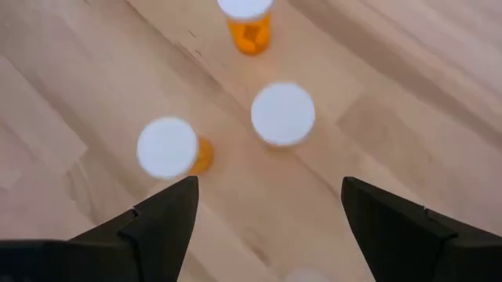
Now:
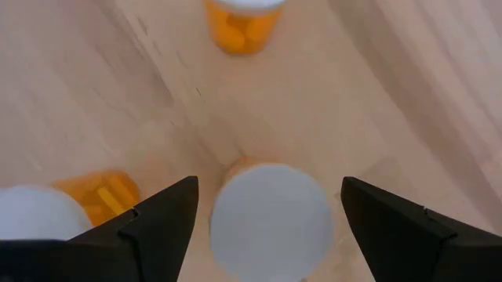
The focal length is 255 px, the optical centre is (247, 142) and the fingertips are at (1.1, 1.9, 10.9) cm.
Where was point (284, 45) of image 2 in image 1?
[281, 42]
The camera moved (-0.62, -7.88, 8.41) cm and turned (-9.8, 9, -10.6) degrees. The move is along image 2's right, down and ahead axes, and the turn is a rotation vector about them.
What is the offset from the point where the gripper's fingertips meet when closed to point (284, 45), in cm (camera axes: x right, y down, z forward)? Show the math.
Match in image 1: (281, 42)
Lens distortion: small
Without the rotation = (281, 42) rotated by (9.8, -9, 10.6) degrees = (265, -5)
Shift in y = -5 - 45 = -50 px
Pixels from centre = -5 - 142 = -147 px
Depth = (focal length * move down - pixels from centre * move ahead) / shift = (255 * (-7.88) - (-147) * 8.41) / (-50) = (-2009.4 - (-1236.27)) / (-50) = -773.13 / (-50) = 15.5 cm
Right of the camera = (x - centre x) * depth / focal length = (284 - 247) * 15.5 / 255 = 2.2 cm
Down from the camera = (y - centre y) * depth / focal length = (45 - 142) * 15.5 / 255 = -5.9 cm
Offset = (right, down, depth) - fingertips = (2.2, -5.9, 15.5) - (1.1, 1.9, 10.9) = (1.1, -7.8, 4.6) cm
Between the fingers? no
